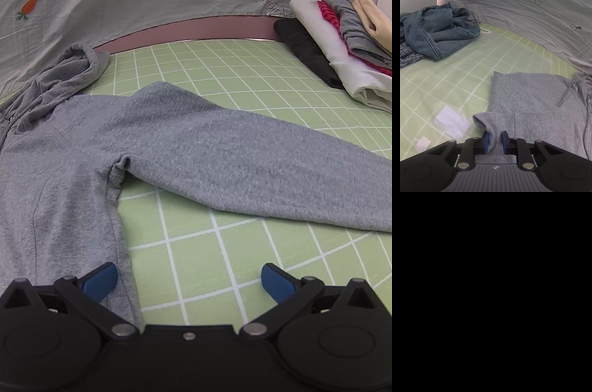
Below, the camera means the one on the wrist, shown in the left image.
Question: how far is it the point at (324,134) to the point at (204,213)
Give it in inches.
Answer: approx. 7.1 inches

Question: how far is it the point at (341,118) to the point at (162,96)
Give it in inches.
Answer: approx. 9.9 inches

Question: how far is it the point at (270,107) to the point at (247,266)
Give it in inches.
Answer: approx. 8.3 inches

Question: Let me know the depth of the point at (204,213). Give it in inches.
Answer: approx. 7.0 inches

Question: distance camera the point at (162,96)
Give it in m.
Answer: approx. 0.233 metres

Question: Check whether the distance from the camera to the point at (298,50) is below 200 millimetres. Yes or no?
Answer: no

